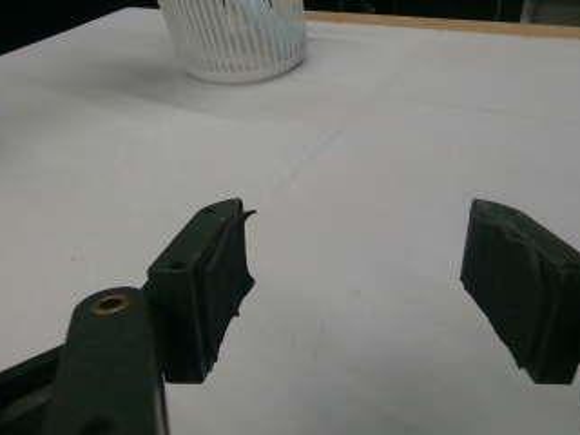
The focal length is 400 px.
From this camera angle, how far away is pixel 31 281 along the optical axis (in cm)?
21.0

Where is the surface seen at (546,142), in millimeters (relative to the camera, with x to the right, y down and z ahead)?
(155, -45, 224)

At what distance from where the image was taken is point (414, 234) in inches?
7.44

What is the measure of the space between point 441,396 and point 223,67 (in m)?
0.301

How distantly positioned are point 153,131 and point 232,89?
3.12 inches

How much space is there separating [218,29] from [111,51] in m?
0.229

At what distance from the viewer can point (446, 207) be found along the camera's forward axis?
0.198 m

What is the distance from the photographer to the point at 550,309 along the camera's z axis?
6.9cm

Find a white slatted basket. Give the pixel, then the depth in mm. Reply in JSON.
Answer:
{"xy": [234, 37], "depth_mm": 316}

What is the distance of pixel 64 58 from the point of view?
0.484 m

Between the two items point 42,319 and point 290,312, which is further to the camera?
point 42,319

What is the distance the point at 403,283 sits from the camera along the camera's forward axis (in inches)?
6.66

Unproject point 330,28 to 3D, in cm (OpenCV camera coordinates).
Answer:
(4.6, -21.0, 43.2)

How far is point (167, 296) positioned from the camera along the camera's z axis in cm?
7.2

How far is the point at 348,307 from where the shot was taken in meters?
0.165

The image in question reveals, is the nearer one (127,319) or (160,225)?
(127,319)

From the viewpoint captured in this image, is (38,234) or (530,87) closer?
(38,234)

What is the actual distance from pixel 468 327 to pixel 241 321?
0.303 feet
